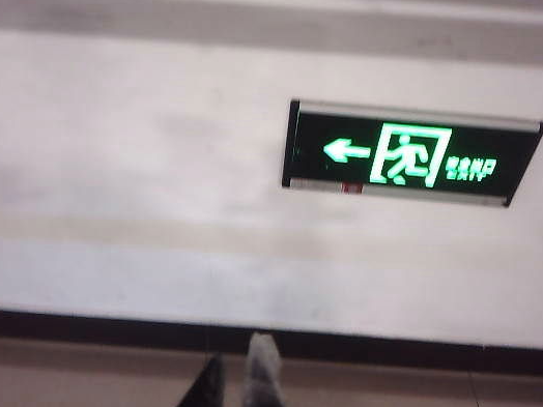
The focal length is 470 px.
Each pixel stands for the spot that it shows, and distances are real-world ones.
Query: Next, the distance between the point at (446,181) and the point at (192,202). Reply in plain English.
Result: approx 42.0 cm
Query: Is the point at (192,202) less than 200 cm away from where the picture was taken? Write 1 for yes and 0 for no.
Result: 1
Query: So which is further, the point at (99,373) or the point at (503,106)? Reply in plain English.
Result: It would be the point at (99,373).
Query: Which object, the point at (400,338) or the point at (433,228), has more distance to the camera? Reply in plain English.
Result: My answer is the point at (400,338).
